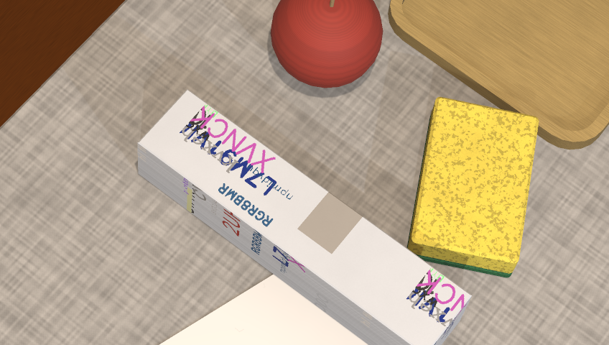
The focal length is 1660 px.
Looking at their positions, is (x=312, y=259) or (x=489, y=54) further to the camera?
(x=489, y=54)

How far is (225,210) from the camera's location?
3.104ft

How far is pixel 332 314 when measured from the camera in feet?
3.151

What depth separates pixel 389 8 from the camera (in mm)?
1050

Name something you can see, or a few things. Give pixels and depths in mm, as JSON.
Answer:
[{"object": "box", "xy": [297, 228], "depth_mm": 941}]

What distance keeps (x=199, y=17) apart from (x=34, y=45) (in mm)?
754

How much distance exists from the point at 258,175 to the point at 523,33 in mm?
215

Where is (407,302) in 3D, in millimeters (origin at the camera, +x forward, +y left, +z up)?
(927, -58, -72)

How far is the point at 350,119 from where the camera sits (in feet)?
3.357

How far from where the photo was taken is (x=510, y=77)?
104.2 centimetres

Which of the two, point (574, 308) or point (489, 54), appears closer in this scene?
point (574, 308)

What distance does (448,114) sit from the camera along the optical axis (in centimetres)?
100.1

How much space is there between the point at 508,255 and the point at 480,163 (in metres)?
0.060

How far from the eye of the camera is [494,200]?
97.9cm

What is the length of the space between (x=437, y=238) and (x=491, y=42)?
6.07 inches

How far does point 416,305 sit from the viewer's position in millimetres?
927

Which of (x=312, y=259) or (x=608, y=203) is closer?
(x=312, y=259)

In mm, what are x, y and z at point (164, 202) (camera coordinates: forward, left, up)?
(990, 84, -18)
